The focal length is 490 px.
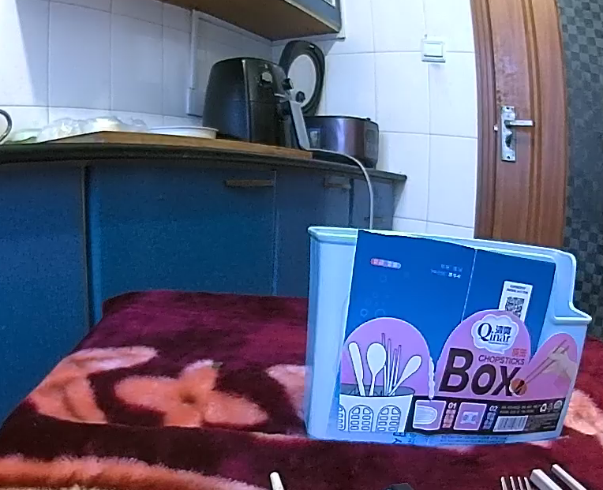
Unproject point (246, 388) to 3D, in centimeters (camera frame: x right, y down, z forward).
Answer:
(-3.7, 10.0, 32.8)

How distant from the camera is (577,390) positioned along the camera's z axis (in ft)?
1.207

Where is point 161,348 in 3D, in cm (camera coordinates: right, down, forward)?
(-11.5, 8.5, 38.4)

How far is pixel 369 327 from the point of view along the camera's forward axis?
0.260 m

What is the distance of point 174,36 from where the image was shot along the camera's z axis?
4.585ft

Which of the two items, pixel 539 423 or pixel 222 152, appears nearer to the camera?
pixel 539 423

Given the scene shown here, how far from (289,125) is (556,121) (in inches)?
33.87

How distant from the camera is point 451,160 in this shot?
1.597 metres

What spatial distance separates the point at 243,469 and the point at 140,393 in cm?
12.2

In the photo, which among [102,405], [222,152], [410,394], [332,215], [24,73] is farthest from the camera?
[332,215]

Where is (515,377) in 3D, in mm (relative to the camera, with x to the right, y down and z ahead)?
(133, 71, 268)

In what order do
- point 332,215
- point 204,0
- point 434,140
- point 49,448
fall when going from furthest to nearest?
point 434,140 → point 204,0 → point 332,215 → point 49,448

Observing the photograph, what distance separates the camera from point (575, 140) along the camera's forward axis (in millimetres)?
1363

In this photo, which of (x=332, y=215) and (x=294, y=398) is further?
(x=332, y=215)

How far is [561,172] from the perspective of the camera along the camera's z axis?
54.89 inches

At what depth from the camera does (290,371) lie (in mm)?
360

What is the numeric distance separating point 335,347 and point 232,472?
0.291 feet

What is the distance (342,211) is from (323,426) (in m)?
1.061

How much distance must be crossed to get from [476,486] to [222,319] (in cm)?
31.5

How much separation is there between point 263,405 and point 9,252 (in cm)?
39.2

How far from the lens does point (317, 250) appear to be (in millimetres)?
271

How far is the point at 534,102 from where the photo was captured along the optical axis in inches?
55.49

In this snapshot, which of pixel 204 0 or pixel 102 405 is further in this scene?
pixel 204 0
